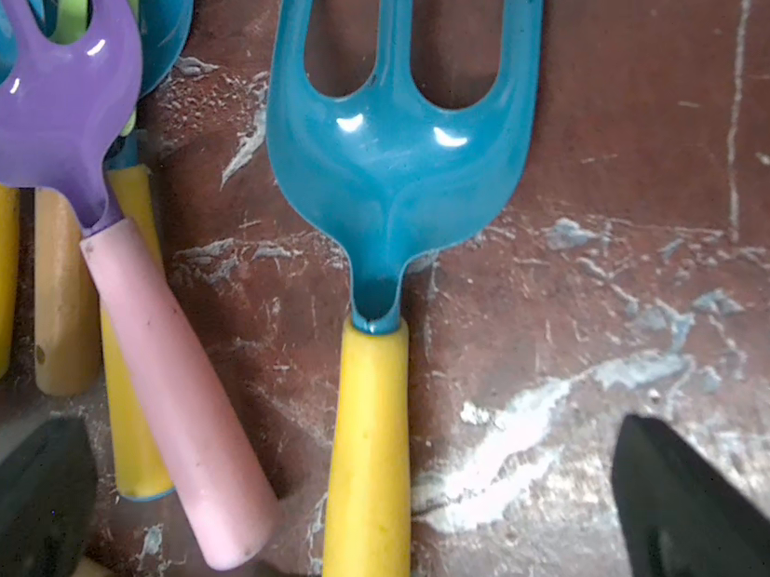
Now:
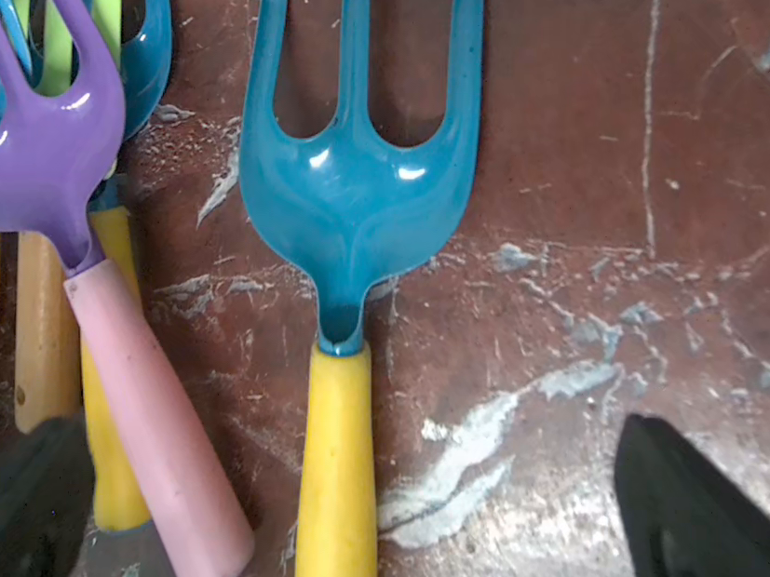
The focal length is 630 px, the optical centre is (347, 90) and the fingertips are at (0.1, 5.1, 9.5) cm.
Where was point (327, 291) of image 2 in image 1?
[361, 263]
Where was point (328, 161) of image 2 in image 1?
[364, 123]
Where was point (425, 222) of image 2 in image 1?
[471, 194]
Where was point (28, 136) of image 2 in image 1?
[41, 87]
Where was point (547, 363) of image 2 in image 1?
[604, 350]
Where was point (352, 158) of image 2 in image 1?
[391, 120]
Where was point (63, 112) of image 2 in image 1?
[78, 62]
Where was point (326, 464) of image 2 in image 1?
[358, 447]
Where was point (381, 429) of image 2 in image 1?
[417, 409]
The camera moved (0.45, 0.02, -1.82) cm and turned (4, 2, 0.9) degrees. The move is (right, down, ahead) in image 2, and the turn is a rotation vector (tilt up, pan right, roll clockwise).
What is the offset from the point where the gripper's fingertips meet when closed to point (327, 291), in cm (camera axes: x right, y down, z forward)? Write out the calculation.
In image 1: (361, 263)
Lens distortion: small, but non-square pixels can throw off triangulation
Depth ≈ 18.0 cm
Right of the camera ≈ -0.6 cm
Down from the camera ≈ 5.4 cm
Offset = (right, down, depth) - fingertips = (-0.6, 5.4, 18.0) - (0.1, 5.1, 9.5) = (-0.7, 0.3, 8.5) cm
Between the fingers? no
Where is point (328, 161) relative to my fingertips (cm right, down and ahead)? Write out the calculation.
In image 1: (364, 123)
Lens distortion: small
Corrected for the turn = (364, 123) rotated by (-4, -2, -0.9) degrees = (343, 167)
Shift in x = 343 - 328 = 15 px
Pixels from centre = 343 - 347 = -4 px
Depth = (focal length * move right - pixels from centre * move ahead) / shift = (630 * 0.45 - (-4) * (-1.82)) / 15 = (283.5 - 7.28) / 15 = 276.22 / 15 = 18.4 cm
Right of the camera ≈ -0.6 cm
Down from the camera ≈ 1.9 cm
Offset = (right, down, depth) - fingertips = (-0.6, 1.9, 18.4) - (0.1, 5.1, 9.5) = (-0.7, -3.2, 8.9) cm
Between the fingers? no
